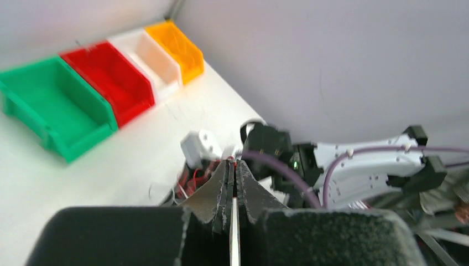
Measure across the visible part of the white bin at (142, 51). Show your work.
Real size ≈ 19.4 cm
Opposite edges: (127, 32), (174, 92)
Size in the image = √((174 - 127)² + (92 - 32)²) = 76 px
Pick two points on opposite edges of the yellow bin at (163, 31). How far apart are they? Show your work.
Real size ≈ 18.3 cm
Opposite edges: (160, 23), (198, 75)
Size in the image = √((198 - 160)² + (75 - 23)²) = 64 px
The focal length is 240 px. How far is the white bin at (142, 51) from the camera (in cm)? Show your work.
Depth = focal length × real size / size in the image = 240 × 19.4 / 76 = 61.3 cm
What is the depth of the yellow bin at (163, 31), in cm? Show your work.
Depth = focal length × real size / size in the image = 240 × 18.3 / 64 = 68.6 cm
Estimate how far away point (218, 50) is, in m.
0.873
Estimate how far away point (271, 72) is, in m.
0.832
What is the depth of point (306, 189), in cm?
36.5
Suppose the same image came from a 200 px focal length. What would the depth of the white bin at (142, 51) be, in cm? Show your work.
Depth = focal length × real size / size in the image = 200 × 19.4 / 76 = 51.1 cm
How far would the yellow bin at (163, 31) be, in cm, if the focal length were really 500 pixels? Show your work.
Depth = focal length × real size / size in the image = 500 × 18.3 / 64 = 143.0 cm
